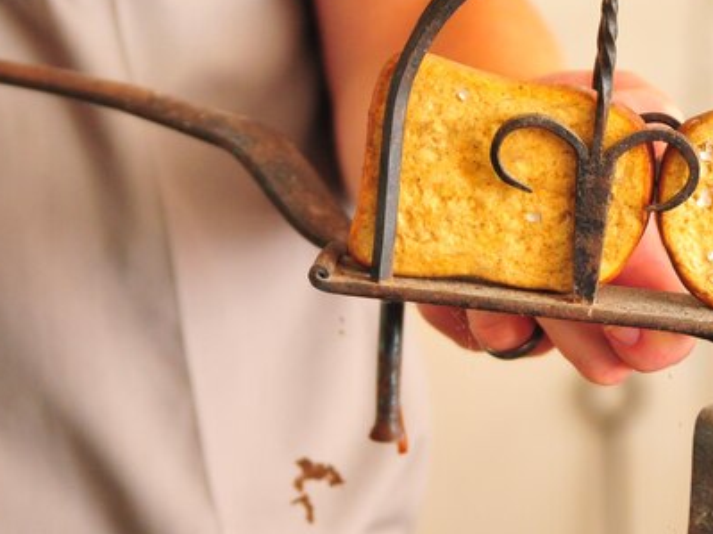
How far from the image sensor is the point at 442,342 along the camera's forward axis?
2.08 meters

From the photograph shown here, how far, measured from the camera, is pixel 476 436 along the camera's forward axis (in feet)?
6.87

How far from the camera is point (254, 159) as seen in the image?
0.77m

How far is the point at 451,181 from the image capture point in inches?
26.6

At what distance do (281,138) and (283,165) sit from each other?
0.8 inches

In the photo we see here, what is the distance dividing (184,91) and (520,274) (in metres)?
0.31

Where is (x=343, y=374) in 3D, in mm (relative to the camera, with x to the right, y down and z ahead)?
(-7, 59, 955)

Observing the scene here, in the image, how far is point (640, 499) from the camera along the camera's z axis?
2087 mm

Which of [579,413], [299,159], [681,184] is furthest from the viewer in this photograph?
[579,413]

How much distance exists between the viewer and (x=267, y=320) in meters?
0.94

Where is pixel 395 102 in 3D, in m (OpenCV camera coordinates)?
(0.02, -0.06, 0.67)

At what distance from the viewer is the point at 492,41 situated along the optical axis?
86 centimetres

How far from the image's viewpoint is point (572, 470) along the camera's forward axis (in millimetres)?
2094

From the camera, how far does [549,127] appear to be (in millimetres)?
650

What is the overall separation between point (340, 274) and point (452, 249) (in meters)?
0.05

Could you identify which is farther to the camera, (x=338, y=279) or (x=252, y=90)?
(x=252, y=90)

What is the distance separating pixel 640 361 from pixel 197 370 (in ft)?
1.00

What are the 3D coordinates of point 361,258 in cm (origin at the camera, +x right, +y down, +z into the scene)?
(0, 0, 69)

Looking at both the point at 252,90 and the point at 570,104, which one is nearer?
the point at 570,104

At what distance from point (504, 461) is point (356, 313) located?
118 centimetres

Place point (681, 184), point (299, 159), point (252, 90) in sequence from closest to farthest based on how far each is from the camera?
point (681, 184), point (299, 159), point (252, 90)

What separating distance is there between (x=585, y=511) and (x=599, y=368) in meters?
1.43

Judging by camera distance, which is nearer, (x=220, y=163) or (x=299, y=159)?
(x=299, y=159)
